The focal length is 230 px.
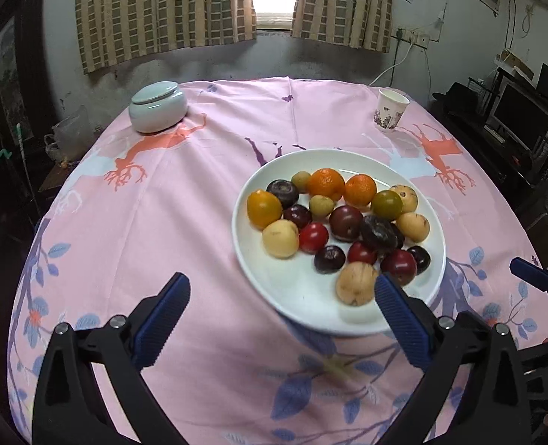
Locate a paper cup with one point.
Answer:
(391, 109)

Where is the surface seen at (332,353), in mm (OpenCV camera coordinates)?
(53, 124, 187)

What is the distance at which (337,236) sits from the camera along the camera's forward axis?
245 millimetres

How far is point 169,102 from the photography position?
15.36 inches

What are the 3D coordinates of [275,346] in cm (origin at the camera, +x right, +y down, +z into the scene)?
(0.0, 11.6, 19.2)

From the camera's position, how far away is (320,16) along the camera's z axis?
65.6 cm

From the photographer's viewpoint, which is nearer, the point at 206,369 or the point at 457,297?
the point at 206,369

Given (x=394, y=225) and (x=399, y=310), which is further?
(x=394, y=225)

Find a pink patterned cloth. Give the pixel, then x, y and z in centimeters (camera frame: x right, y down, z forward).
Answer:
(169, 214), at (-13.8, -0.9, 28.3)

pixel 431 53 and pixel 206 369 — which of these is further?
pixel 431 53

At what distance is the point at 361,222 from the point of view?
0.707 feet

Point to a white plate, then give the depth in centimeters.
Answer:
(293, 289), 22.1 centimeters

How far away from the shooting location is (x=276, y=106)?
0.474 meters

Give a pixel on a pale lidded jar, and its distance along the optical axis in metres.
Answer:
(158,107), 0.380 metres

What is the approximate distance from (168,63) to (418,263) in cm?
123.4

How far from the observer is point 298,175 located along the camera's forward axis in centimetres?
29.1

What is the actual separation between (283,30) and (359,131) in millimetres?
787

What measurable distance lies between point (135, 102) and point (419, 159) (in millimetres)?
585

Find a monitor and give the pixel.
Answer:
[521,120]

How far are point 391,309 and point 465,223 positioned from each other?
31.0 cm

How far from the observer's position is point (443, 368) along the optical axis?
4.4 cm

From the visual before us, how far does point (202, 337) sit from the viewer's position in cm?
19.5
